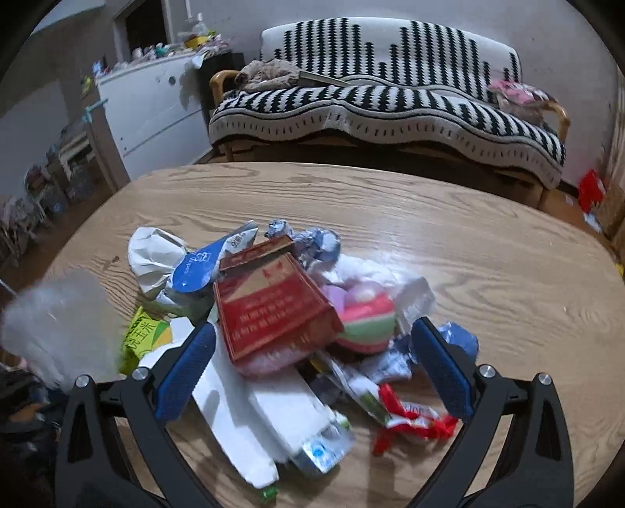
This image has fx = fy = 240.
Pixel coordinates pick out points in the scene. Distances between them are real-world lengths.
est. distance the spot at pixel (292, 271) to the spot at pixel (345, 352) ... 6 centimetres
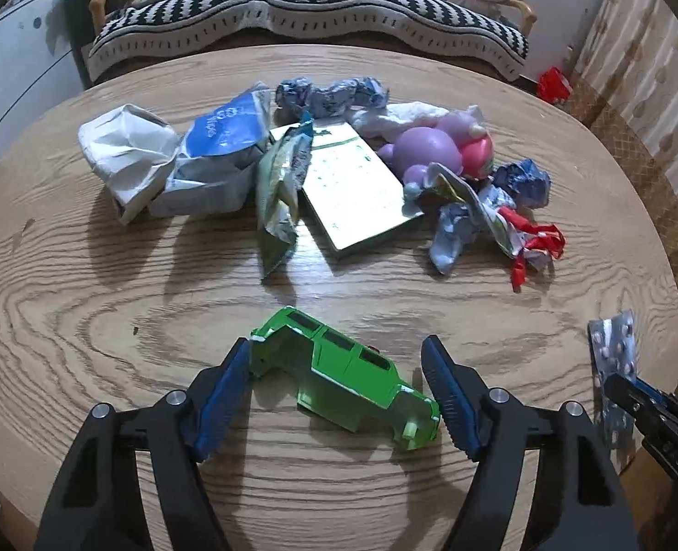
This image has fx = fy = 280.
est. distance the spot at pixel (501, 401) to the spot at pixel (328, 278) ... 10 centimetres
